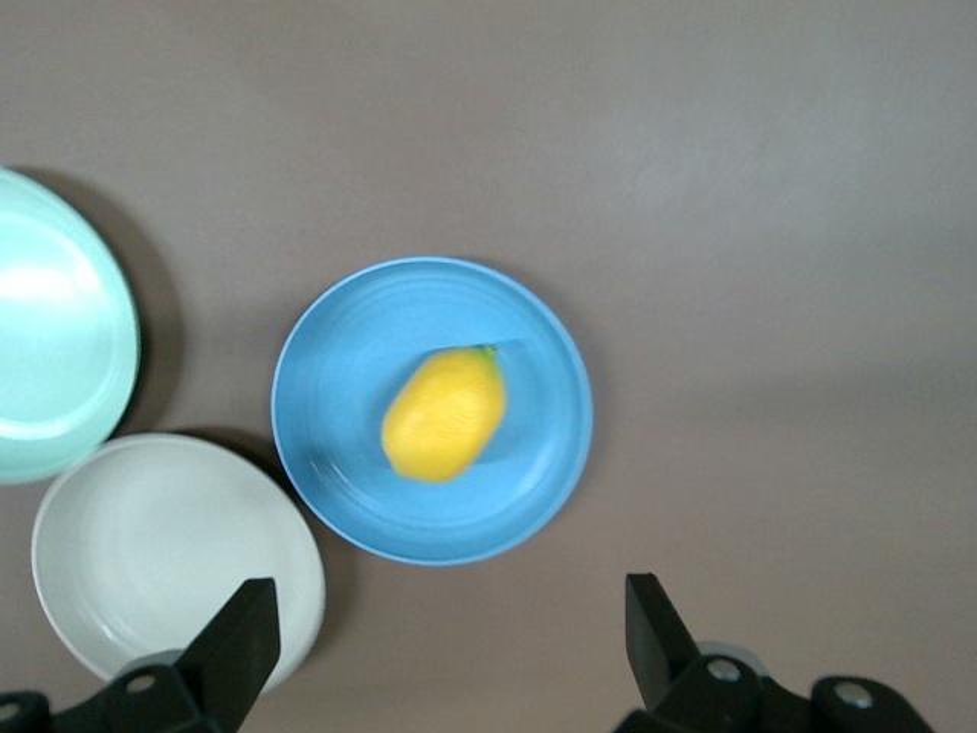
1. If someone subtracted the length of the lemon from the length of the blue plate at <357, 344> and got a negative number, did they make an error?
yes
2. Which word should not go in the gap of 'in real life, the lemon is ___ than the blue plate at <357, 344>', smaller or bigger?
bigger
